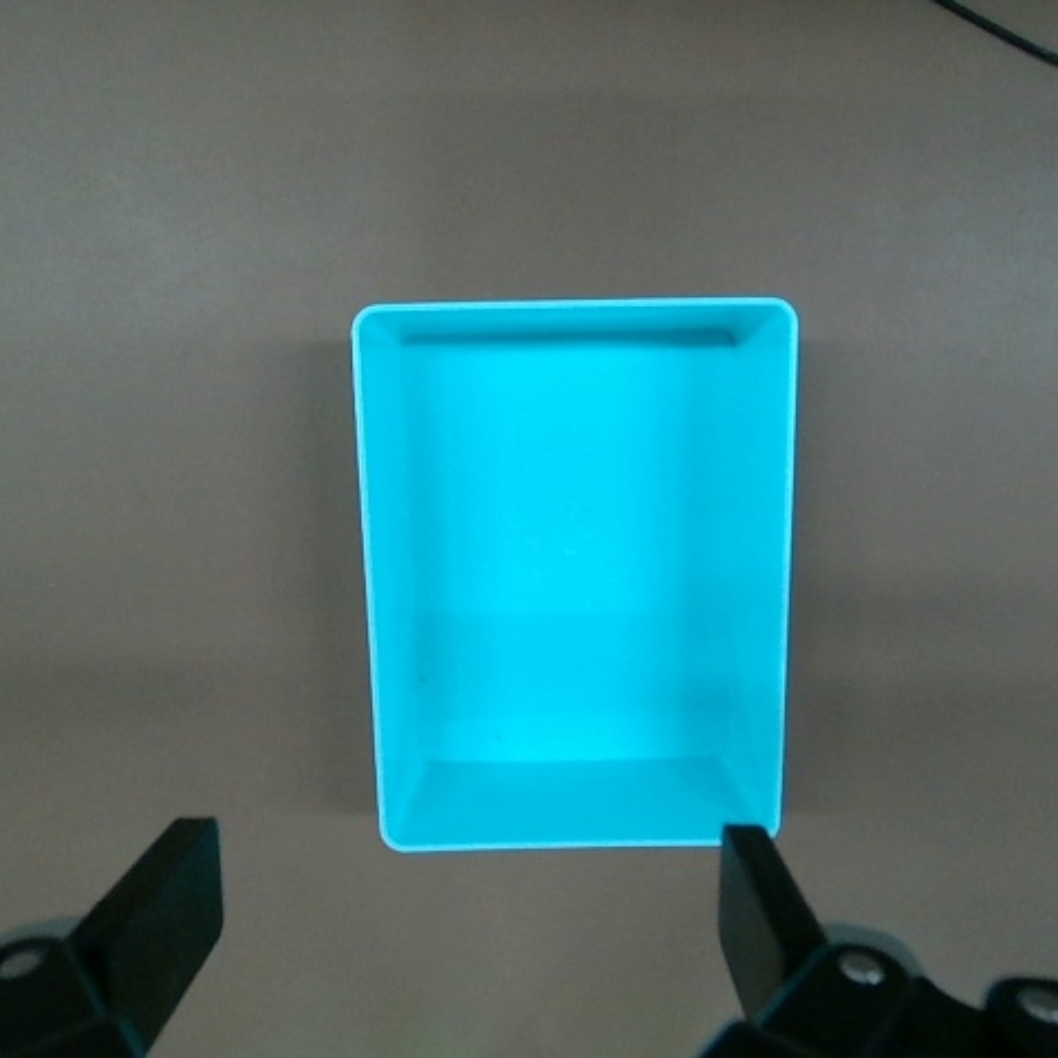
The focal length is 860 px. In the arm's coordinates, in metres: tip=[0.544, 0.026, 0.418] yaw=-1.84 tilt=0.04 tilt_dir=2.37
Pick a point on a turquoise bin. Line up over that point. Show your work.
Turquoise bin: pixel (576, 463)
Going straight down, the gripper lands at: (523, 529)
Offset right in the image: about 0.036 m
Offset up in the image: about 0.043 m
Image right, in the arm's axes = (cos(yaw), sin(yaw)) = (cos(-1.84), sin(-1.84)) = (-0.266, -0.964)
Image up, in the arm's axes = (-sin(yaw), cos(yaw)) = (0.964, -0.266)
Move = offset right * image right + offset up * image up = 0.036 * (-0.266, -0.964) + 0.043 * (0.964, -0.266) = (0.032, -0.046) m
Goal = tip + move = (0.544, 0.026) + (0.032, -0.046) = (0.576, -0.020) m
Length of the move = sqrt(0.032^2 + (-0.046)^2) = 0.056 m
Lined up before moving (within 0.02 m)? 0.056 >= 0.02, so no
